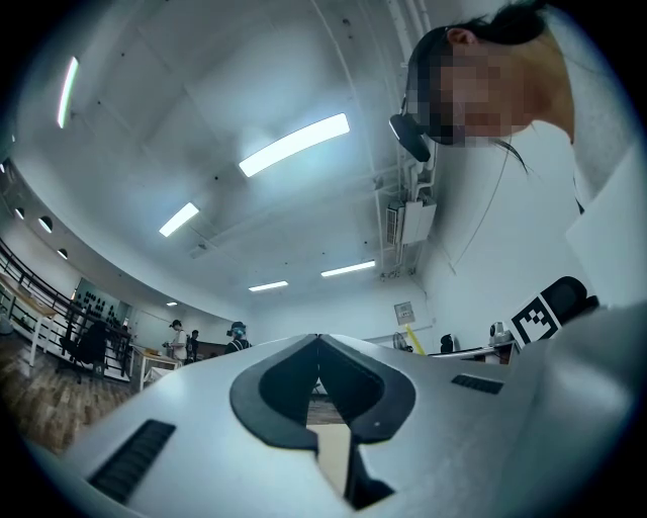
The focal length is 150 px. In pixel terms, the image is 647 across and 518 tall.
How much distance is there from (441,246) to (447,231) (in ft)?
1.448

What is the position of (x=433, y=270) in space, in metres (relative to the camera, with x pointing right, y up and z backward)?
(2.605, -0.284, -3.115)

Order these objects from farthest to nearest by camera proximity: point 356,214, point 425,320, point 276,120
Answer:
point 425,320, point 356,214, point 276,120

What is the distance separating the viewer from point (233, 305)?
15.900 feet

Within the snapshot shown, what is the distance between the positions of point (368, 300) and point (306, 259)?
222.3 centimetres

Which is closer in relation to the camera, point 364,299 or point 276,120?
point 276,120

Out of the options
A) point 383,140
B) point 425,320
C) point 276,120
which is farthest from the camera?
point 425,320

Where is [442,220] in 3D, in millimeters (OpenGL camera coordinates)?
(2209, 712, -2338)

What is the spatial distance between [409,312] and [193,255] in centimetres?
630.2

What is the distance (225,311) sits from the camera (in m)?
4.491

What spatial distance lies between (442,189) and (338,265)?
122.89 inches

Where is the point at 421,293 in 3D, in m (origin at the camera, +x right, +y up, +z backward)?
(2.894, -1.038, -3.953)

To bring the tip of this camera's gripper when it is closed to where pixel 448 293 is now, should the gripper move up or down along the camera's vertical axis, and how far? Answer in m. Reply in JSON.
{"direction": "down", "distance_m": 0.669}

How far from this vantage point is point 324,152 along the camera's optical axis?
6.806 feet

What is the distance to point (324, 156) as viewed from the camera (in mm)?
2127

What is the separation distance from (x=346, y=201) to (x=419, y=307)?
3554mm

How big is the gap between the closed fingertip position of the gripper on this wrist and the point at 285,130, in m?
2.587

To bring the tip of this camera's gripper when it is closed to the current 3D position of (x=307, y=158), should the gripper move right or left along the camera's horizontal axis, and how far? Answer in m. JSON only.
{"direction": "left", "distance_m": 0.237}

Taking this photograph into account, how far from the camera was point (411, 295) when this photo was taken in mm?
4014

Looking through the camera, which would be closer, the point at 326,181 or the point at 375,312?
the point at 326,181

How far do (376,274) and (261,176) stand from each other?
406.0cm

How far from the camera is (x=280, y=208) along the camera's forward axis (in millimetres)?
2748

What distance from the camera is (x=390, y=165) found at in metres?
2.245

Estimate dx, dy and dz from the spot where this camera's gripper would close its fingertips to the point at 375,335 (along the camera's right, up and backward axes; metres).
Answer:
(1.486, -2.108, -3.775)

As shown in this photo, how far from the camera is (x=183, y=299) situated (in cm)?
314.9

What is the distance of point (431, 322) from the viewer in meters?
3.497

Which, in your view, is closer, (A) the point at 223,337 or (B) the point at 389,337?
(B) the point at 389,337
